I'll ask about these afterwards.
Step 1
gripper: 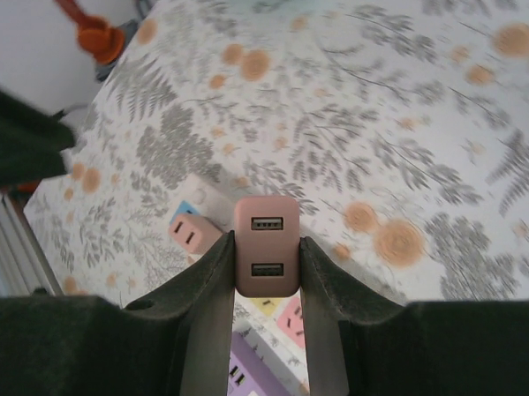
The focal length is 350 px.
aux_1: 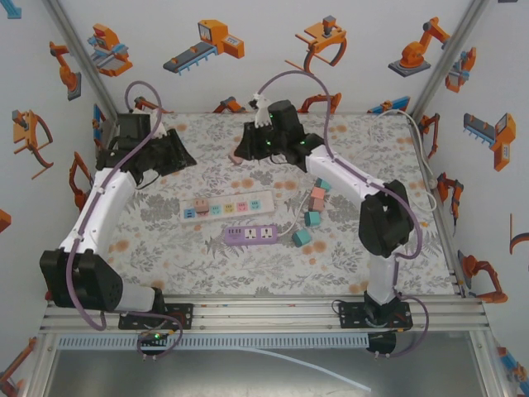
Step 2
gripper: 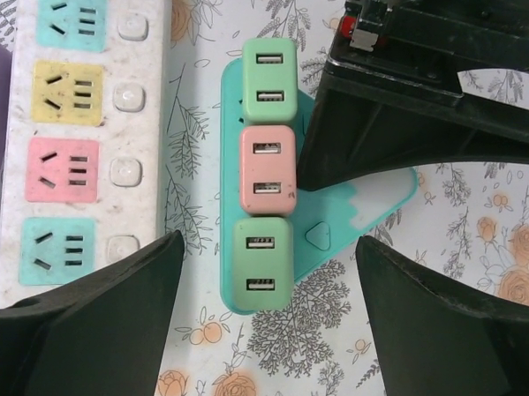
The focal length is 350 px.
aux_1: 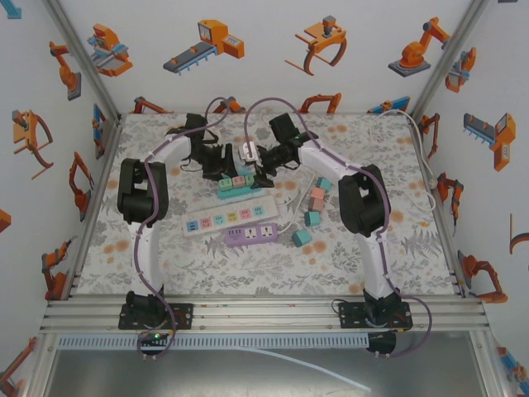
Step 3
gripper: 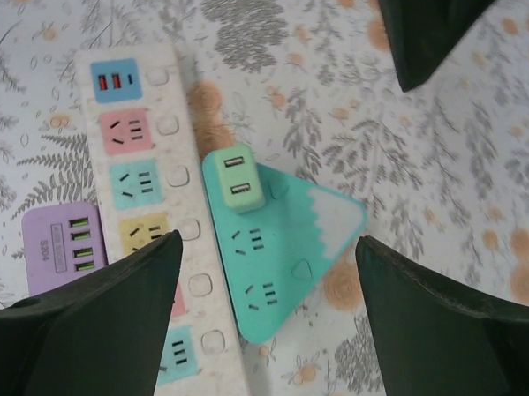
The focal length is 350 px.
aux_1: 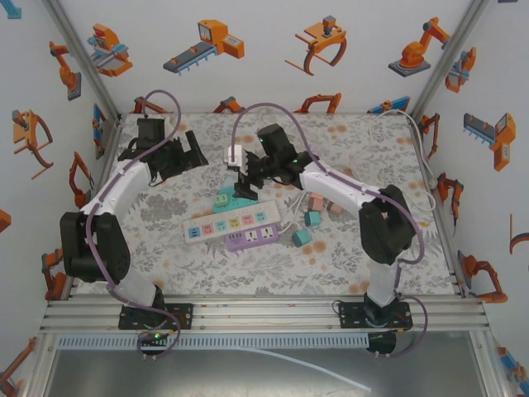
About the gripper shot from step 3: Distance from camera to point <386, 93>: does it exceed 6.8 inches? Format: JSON {"result": true}
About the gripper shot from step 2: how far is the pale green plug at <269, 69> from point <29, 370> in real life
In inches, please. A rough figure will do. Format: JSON {"result_in": 6}
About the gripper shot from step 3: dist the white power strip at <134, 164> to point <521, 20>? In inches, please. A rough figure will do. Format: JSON {"result_in": 18}
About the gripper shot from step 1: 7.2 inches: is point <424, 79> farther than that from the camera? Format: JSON {"result": true}
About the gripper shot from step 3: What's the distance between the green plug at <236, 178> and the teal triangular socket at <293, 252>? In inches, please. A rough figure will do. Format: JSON {"result_in": 3}
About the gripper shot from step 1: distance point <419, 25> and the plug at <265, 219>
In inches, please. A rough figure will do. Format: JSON {"result_in": 12}
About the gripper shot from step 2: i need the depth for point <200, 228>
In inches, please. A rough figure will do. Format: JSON {"result_in": 9}
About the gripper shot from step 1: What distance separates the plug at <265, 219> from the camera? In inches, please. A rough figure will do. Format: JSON {"result_in": 5}
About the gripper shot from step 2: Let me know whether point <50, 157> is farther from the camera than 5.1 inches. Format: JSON {"result": true}
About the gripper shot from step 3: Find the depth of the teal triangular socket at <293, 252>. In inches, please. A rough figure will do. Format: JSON {"result_in": 10}
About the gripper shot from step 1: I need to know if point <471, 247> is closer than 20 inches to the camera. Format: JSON {"result": true}
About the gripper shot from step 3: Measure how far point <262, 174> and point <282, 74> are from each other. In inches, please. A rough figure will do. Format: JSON {"result_in": 5}
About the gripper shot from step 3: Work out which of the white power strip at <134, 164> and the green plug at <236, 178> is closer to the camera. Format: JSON {"result": "green plug"}
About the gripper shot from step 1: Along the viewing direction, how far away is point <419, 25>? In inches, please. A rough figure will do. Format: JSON {"result_in": 13}
